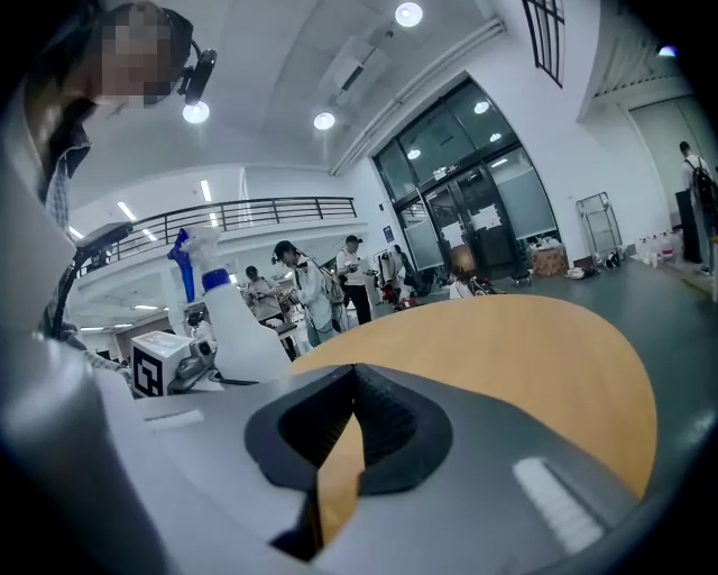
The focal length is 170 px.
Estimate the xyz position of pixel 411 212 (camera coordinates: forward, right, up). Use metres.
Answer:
(3.742, 1.230, 1.661)

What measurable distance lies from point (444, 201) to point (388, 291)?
2287 mm

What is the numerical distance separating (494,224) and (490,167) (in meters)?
1.022

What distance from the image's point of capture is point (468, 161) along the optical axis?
2398 millimetres

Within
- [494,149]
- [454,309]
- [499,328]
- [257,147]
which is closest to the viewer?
[499,328]

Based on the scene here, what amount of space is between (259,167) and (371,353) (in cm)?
458.3

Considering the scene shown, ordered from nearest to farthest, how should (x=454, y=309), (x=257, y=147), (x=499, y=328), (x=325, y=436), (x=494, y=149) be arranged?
1. (x=325, y=436)
2. (x=499, y=328)
3. (x=454, y=309)
4. (x=494, y=149)
5. (x=257, y=147)

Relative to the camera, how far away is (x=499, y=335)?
0.316 metres

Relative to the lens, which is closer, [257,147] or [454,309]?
[454,309]

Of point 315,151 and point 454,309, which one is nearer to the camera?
point 454,309

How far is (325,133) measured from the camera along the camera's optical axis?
10.924ft

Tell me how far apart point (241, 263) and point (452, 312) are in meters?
3.968

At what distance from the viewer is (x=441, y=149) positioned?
2694 mm

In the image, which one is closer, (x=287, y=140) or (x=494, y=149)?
(x=494, y=149)

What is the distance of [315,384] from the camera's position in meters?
0.077

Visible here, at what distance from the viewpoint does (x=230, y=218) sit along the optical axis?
2.784m

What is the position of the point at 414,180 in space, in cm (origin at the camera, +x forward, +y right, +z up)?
(335.9, 124.2, 230.4)

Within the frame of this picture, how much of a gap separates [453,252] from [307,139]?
4343 mm

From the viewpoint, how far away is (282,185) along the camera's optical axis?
3.437m

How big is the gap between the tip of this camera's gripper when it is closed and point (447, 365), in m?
0.304

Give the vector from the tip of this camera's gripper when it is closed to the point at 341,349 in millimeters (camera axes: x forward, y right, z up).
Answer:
(521, -61, -205)

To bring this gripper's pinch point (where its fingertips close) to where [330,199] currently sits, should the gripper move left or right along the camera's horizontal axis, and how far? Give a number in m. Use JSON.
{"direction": "left", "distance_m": 0.721}

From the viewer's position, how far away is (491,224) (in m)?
2.525

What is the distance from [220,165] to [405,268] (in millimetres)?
4723

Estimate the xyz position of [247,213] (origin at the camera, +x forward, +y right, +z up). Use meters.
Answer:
(3.003, -2.316, 1.435)

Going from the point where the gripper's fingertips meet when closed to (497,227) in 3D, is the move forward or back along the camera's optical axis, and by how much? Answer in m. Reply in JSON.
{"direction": "forward", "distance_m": 2.358}

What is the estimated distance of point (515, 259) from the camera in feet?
7.719
